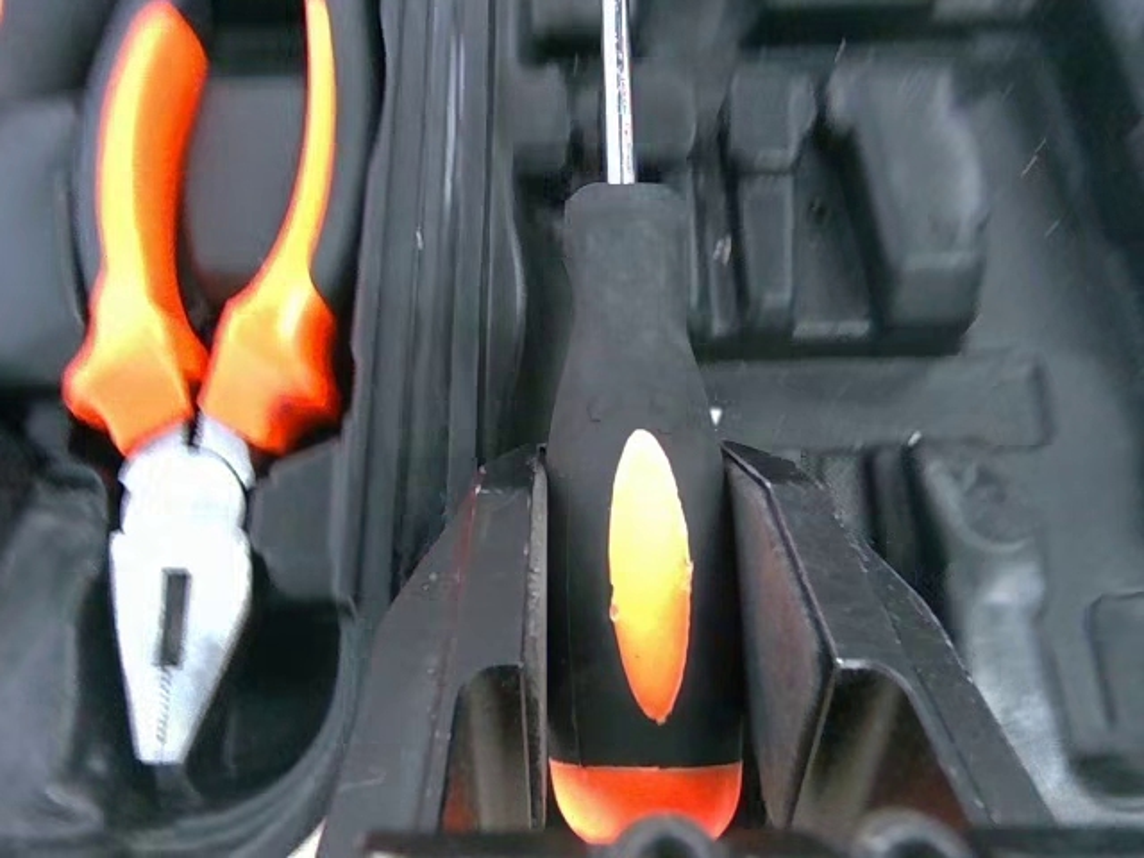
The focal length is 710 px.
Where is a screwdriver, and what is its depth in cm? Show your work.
Position in the image: (646, 692)
Opposite edges: (552, 421), (710, 420)
Size in the image = √((710 - 552)² + (421 - 420)²) = 158 px
Physical size ≈ 1.8 cm
Distance from the camera = focal length · physical size / size in the image = 710 · 1.8 / 158 = 8.1 cm
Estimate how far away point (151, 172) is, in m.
0.13
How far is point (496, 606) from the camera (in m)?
0.06
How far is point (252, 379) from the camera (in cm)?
11.2
